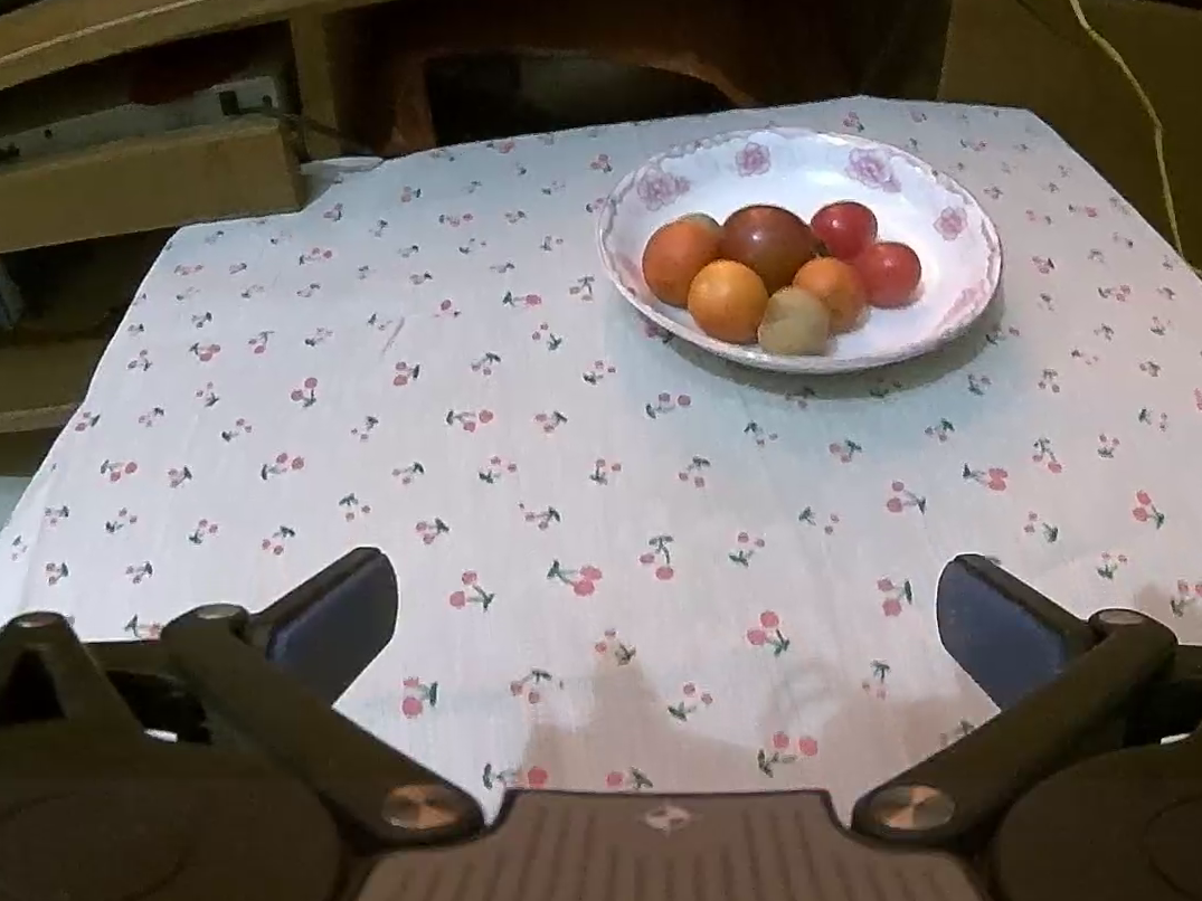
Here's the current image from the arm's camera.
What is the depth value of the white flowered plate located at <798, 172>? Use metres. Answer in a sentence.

The white flowered plate located at <798, 172> is at a depth of 0.437 m.

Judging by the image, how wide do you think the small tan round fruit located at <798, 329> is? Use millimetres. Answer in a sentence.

For the small tan round fruit located at <798, 329>, the width is 28 mm.

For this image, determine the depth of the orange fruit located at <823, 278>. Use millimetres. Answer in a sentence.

The camera sees the orange fruit located at <823, 278> at a depth of 340 mm.

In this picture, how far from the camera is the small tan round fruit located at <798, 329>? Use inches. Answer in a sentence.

Relative to the camera, the small tan round fruit located at <798, 329> sits at a depth of 12.7 in.

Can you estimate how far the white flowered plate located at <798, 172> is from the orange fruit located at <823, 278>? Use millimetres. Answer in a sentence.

distance from the orange fruit located at <823, 278> to the white flowered plate located at <798, 172> is roughly 119 mm

